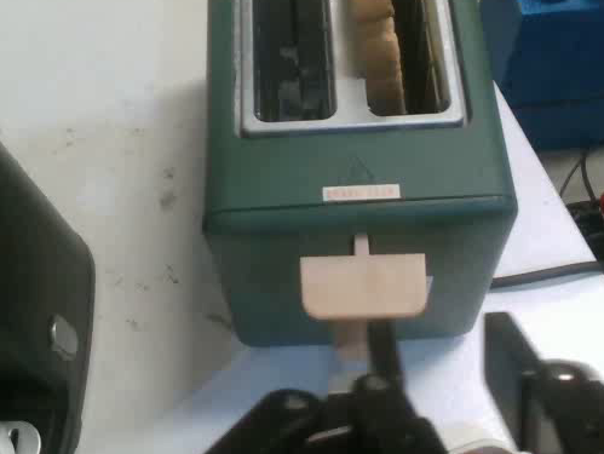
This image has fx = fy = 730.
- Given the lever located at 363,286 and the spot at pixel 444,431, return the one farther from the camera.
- The spot at pixel 444,431
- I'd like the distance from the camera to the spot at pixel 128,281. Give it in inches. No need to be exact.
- 18 in
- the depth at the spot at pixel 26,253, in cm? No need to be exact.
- 35 cm
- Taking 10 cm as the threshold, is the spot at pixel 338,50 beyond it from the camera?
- Yes
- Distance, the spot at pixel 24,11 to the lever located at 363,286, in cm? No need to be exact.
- 40 cm
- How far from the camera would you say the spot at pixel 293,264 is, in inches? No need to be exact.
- 12 in
